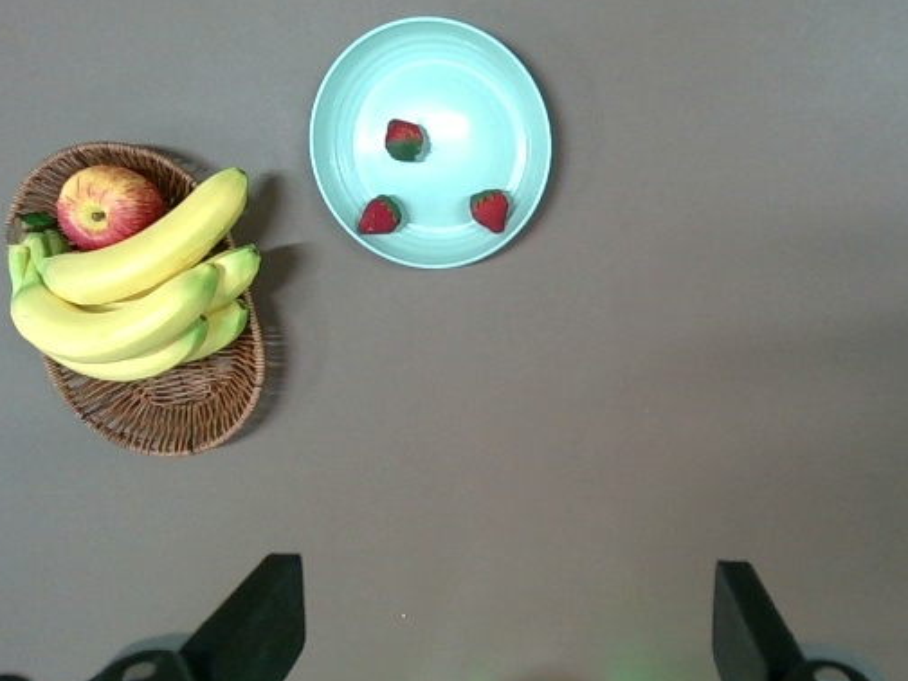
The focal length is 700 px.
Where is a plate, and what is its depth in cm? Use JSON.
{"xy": [433, 72], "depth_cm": 56.9}
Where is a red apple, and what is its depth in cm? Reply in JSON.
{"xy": [105, 204], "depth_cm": 54.2}
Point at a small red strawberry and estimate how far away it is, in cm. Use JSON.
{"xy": [489, 204], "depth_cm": 57.0}
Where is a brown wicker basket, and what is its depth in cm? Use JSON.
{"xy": [184, 411], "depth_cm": 64.7}
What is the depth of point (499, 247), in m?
0.58
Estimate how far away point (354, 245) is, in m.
0.61
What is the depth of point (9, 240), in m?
0.58
